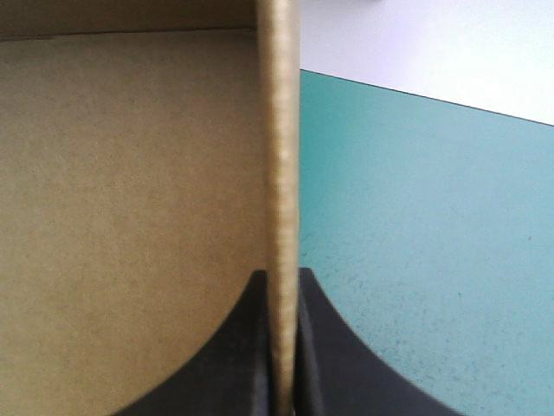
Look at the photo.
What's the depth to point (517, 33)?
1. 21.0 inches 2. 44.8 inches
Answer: 1
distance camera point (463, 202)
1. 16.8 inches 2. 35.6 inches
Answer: 1
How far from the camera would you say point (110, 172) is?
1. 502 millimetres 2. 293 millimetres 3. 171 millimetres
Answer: 3
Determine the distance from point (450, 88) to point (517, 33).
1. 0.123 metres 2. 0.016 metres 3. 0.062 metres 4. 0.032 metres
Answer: 1
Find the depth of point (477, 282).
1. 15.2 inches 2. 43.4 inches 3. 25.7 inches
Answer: 1
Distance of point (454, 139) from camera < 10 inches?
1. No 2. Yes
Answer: 1
